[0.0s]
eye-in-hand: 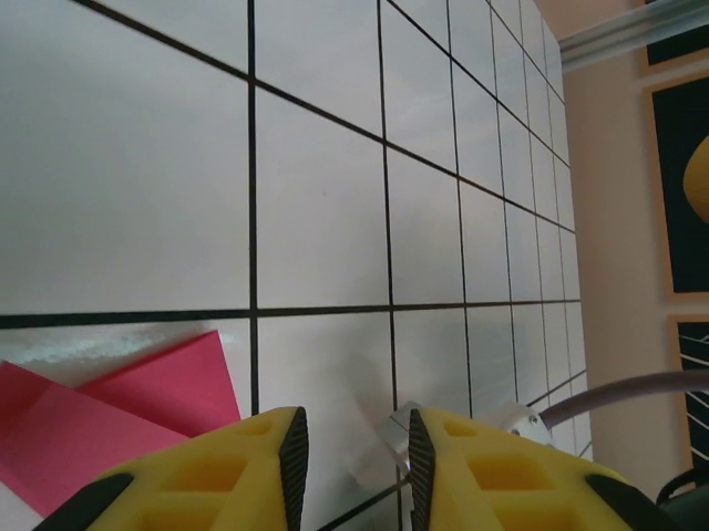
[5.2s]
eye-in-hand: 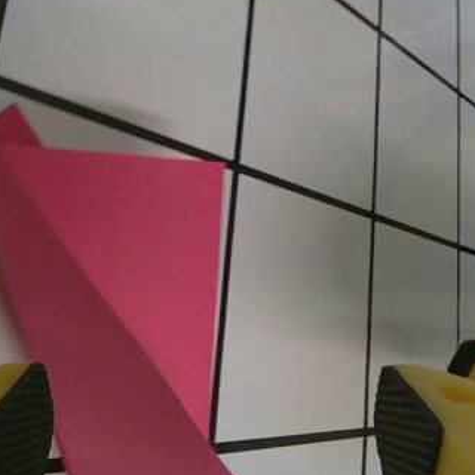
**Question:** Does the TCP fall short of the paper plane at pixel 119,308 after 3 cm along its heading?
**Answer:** Yes

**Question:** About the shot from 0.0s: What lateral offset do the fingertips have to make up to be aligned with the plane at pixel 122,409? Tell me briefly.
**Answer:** Best guess: 7.3 cm to the left.

